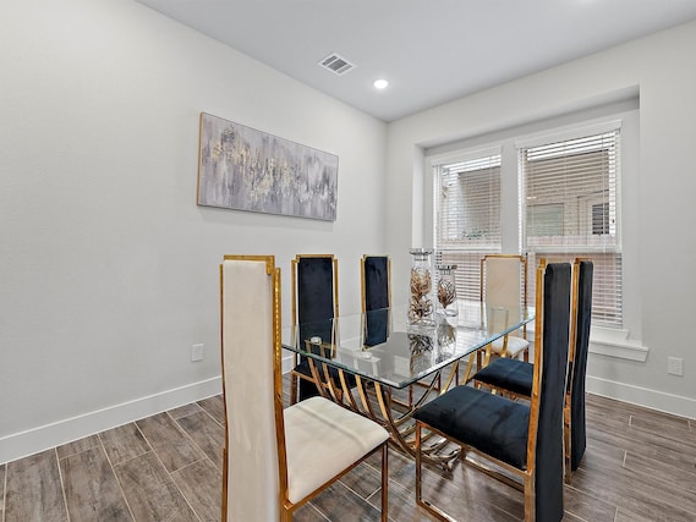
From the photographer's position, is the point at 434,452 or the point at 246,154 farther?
the point at 246,154

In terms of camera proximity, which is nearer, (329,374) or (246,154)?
(329,374)

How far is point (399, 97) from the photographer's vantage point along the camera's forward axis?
3.56m

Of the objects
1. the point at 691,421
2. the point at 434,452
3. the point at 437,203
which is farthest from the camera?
the point at 437,203

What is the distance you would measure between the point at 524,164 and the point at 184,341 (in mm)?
3558

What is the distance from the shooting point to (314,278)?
2.45 meters

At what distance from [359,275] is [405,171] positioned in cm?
144

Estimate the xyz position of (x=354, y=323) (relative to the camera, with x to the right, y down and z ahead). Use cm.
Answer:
(4, 41, 215)

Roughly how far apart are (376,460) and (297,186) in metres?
2.40

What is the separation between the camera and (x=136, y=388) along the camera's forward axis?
234 centimetres

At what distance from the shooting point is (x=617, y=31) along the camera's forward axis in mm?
2407

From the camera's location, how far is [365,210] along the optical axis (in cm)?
400

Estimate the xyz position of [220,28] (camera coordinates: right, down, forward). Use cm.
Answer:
(-98, -180, 258)

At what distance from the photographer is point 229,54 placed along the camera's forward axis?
280 centimetres

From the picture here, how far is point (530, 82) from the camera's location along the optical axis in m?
3.04

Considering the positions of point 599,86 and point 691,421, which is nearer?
point 691,421

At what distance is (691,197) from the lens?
225 cm

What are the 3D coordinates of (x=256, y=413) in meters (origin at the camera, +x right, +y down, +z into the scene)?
(-0.28, 0.47, 1.02)

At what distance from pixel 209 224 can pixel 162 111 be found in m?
0.86

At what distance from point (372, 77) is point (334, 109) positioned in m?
0.60

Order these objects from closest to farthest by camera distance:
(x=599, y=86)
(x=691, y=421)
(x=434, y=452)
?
(x=434, y=452) → (x=691, y=421) → (x=599, y=86)

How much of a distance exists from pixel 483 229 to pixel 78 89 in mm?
3622

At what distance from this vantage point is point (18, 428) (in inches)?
76.3
